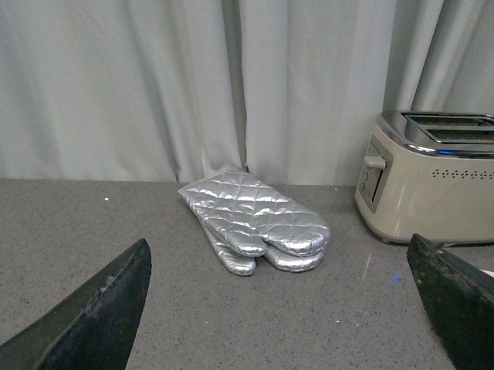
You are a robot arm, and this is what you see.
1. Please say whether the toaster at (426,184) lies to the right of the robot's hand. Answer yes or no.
yes
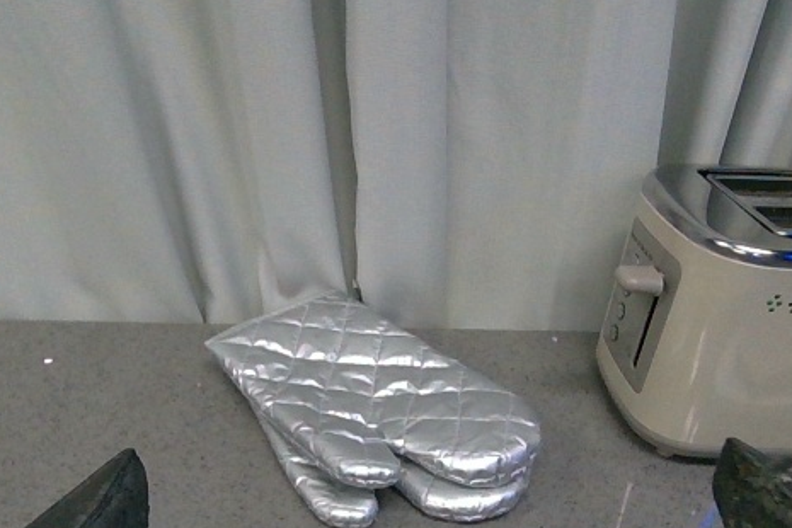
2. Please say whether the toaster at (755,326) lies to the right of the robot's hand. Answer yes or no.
yes
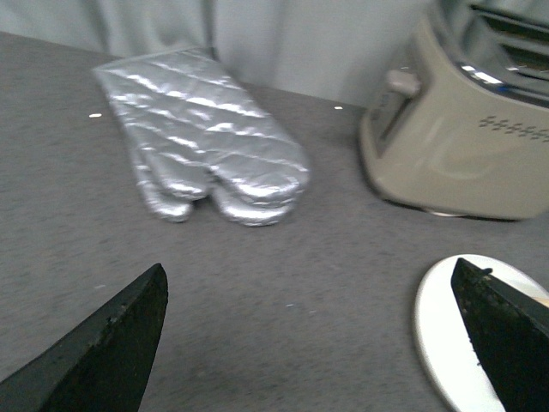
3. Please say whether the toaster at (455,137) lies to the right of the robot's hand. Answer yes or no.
yes
